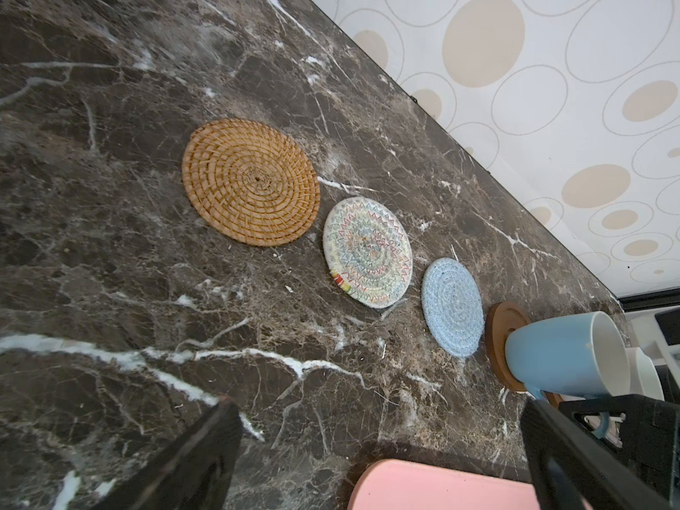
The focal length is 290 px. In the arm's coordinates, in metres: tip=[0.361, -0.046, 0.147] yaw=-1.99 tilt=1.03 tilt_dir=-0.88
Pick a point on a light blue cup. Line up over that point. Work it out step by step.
Light blue cup: at (565, 355)
Spot straight below the gripper: (258, 405)
Gap right in the picture ≈ 0.277 m
Gap up in the picture ≈ 0.038 m
Picture right, in the arm's axes = (cos(yaw), sin(yaw)) = (cos(-1.99), sin(-1.99)) = (-0.407, -0.913)
Picture up, in the arm's axes = (-sin(yaw), cos(yaw)) = (0.913, -0.407)
Move = gap right × picture right + gap up × picture up = 0.277 × (-0.407, -0.913) + 0.038 × (0.913, -0.407) = (-0.078, -0.268) m
New position = tip + move = (0.361, -0.046) + (-0.078, -0.268) = (0.283, -0.314) m
Distance to move = √((-0.078)² + (-0.268)²) = 0.279 m
Lined up before moving (within 0.02 m)? 0.279 ≥ 0.02, so no
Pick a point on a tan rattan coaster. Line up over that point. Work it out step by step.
Tan rattan coaster: at (247, 172)
Spot straight below the gripper: (258, 405)
Gap right in the picture ≈ -0.035 m
Gap up in the picture ≈ 0.160 m
Picture right, in the arm's axes = (cos(yaw), sin(yaw)) = (cos(-1.99), sin(-1.99)) = (-0.407, -0.913)
Picture up, in the arm's axes = (-sin(yaw), cos(yaw)) = (0.913, -0.407)
Move = gap right × picture right + gap up × picture up = -0.035 × (-0.407, -0.913) + 0.160 × (0.913, -0.407) = (0.160, -0.033) m
New position = tip + move = (0.361, -0.046) + (0.160, -0.033) = (0.521, -0.079) m
Distance to move = √(0.160² + (-0.033)²) = 0.163 m
Lined up before moving (within 0.02 m)? 0.163 ≥ 0.02, so no
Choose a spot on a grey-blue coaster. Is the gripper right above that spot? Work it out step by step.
Grey-blue coaster: at (451, 301)
Spot straight below the gripper: (258, 405)
Gap right in the picture ≈ 0.200 m
Gap up in the picture ≈ 0.096 m
Picture right, in the arm's axes = (cos(yaw), sin(yaw)) = (cos(-1.99), sin(-1.99)) = (-0.407, -0.913)
Picture up, in the arm's axes = (-sin(yaw), cos(yaw)) = (0.913, -0.407)
Move = gap right × picture right + gap up × picture up = 0.200 × (-0.407, -0.913) + 0.096 × (0.913, -0.407) = (0.006, -0.222) m
New position = tip + move = (0.361, -0.046) + (0.006, -0.222) = (0.367, -0.268) m
Distance to move = √(0.006² + (-0.222)²) = 0.222 m
Lined up (within 0.02 m)? 0.222 ≥ 0.02, so no
